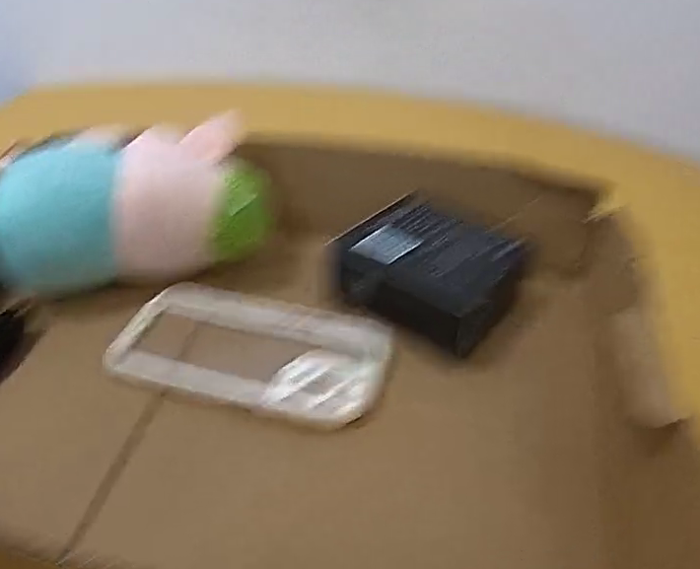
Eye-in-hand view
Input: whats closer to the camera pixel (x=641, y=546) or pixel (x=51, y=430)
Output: Pixel (x=641, y=546) sits closer.
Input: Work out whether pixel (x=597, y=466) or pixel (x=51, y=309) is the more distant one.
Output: Pixel (x=51, y=309), it's more distant.
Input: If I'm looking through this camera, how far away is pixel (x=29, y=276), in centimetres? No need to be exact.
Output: Around 34 cm.
